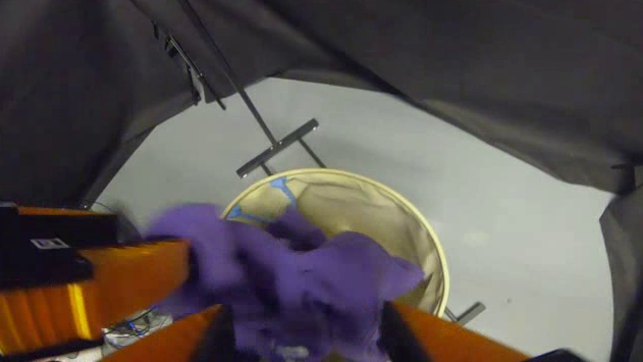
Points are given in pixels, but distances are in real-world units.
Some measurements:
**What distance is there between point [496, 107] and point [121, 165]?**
Roughly 145.7cm

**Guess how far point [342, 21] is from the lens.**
Roughly 70.5cm

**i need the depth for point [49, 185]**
Roughly 104.1cm

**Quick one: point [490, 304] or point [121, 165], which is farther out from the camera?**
Point [121, 165]

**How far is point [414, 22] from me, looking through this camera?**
Roughly 62.1cm

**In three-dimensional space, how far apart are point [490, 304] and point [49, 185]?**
Roughly 170.9cm

